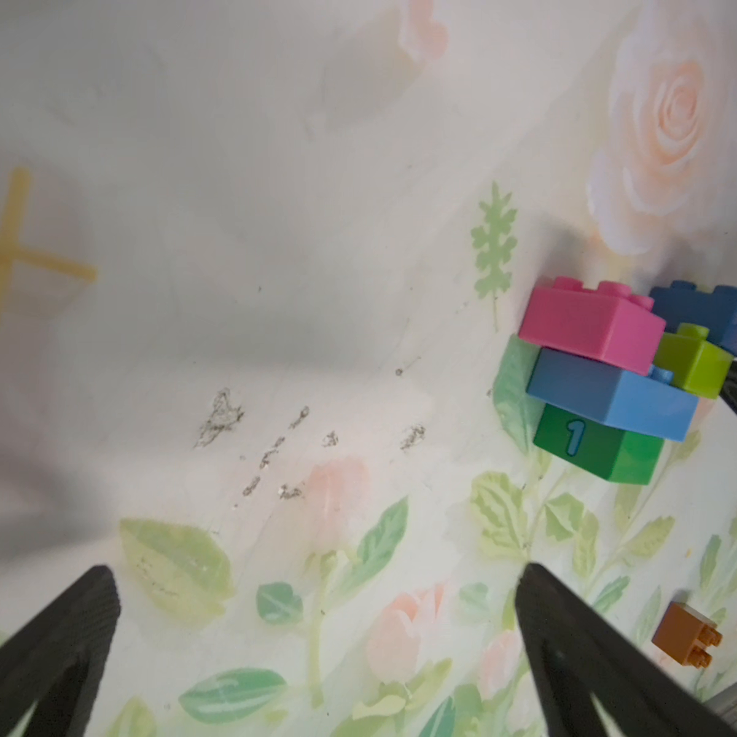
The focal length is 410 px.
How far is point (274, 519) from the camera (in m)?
0.130
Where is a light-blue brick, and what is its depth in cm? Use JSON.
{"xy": [610, 398], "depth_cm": 14.1}
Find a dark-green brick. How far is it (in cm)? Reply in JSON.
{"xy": [600, 446], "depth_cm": 15.6}
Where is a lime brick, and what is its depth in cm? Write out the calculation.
Pixel: (691, 363)
Edge pixels: (681, 389), (705, 328)
Size in pixels = √((705 - 681)² + (389 - 328)²) = 66 px
True size ≈ 2.6 cm
Distance from the camera = focal length × true size / size in pixels = 410 × 2.6 / 66 = 16.2 cm
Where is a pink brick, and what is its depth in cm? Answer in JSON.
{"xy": [592, 325], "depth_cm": 13.7}
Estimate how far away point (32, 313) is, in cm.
9.0
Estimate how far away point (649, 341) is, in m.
0.142
